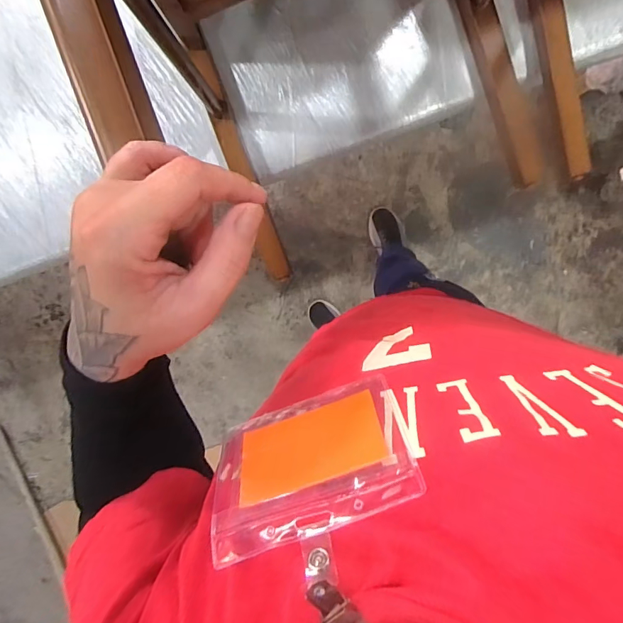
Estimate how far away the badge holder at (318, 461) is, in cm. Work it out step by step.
Endpoints: (210, 537), (417, 462)
True size ≈ 11.3 cm
Size in pixels = √((417 − 210)² + (537 − 462)²) = 220 px
Focal length ≈ 440 px
Distance = focal length × true size / size in pixels = 440 × 11.3 / 220 = 22.6 cm
